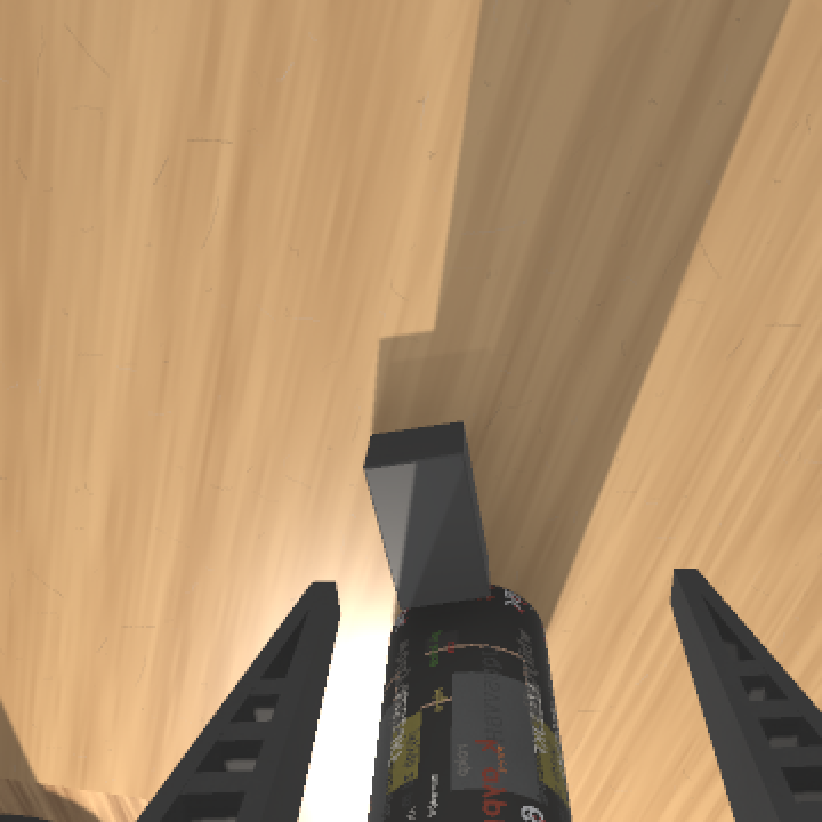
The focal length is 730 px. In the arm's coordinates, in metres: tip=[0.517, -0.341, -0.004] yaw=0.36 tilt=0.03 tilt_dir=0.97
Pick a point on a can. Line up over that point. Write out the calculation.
Can: pixel (469, 718)
Where the gripper would land: (489, 380)
Gap right in the picture ≈ -0.009 m
Gap up in the picture ≈ -0.069 m
Picture right, in the arm's axes = (cos(yaw), sin(yaw)) = (cos(0.36), sin(0.36)) = (0.936, 0.352)
Picture up, in the arm's axes = (-sin(yaw), cos(yaw)) = (-0.352, 0.936)
Move = gap right × picture right + gap up × picture up = -0.009 × (0.936, 0.352) + (-0.069) × (-0.352, 0.936) = (0.016, -0.068) m
New position = tip + move = (0.517, -0.341) + (0.016, -0.068) = (0.533, -0.409) m
Length of the move = √(0.016² + (-0.068)²) = 0.070 m
Lined up before the move (within 0.02 m)? 0.070 ≥ 0.02, so no
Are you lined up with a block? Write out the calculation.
Block: pixel (428, 514)
Where the gripper would land: (489, 380)
Gap right in the picture ≈ -0.018 m
Gap up in the picture ≈ -0.032 m
Picture right, in the arm's axes = (cos(yaw), sin(yaw)) = (cos(0.36), sin(0.36)) = (0.936, 0.352)
Picture up, in the arm's axes = (-sin(yaw), cos(yaw)) = (-0.352, 0.936)
Move = gap right × picture right + gap up × picture up = -0.018 × (0.936, 0.352) + (-0.032) × (-0.352, 0.936) = (-0.006, -0.036) m
New position = tip + move = (0.517, -0.341) + (-0.006, -0.036) = (0.511, -0.377) m
Length of the move = √((-0.006)² + (-0.036)²) = 0.036 m
Lined up (within 0.02 m)? 0.036 ≥ 0.02, so no
